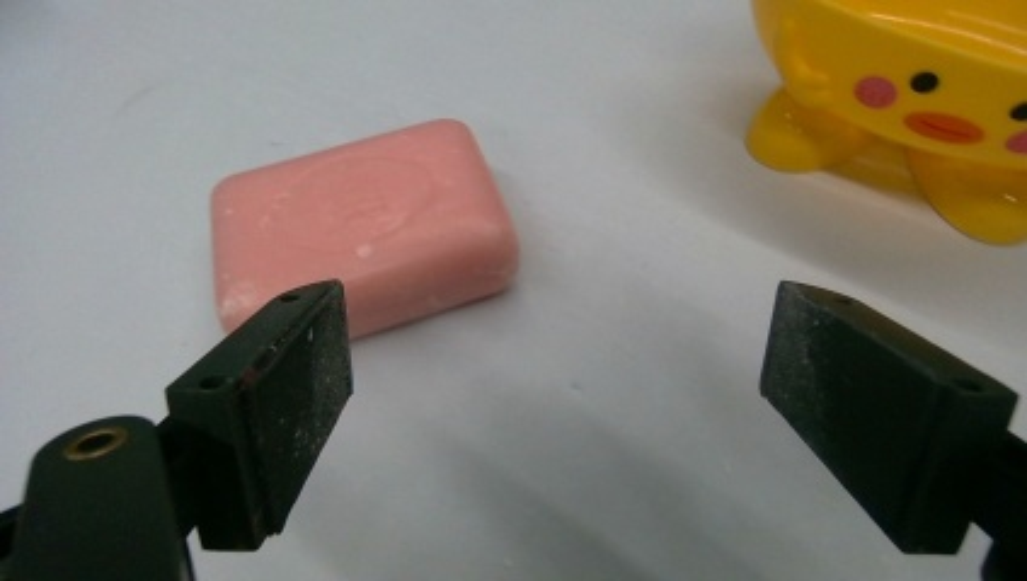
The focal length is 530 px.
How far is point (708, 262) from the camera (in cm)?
15.7
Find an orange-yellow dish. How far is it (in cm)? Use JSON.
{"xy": [904, 71], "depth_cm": 12.4}
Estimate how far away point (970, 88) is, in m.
0.118
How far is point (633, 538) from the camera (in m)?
0.119
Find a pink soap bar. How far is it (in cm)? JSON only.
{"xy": [376, 211], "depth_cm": 13.6}
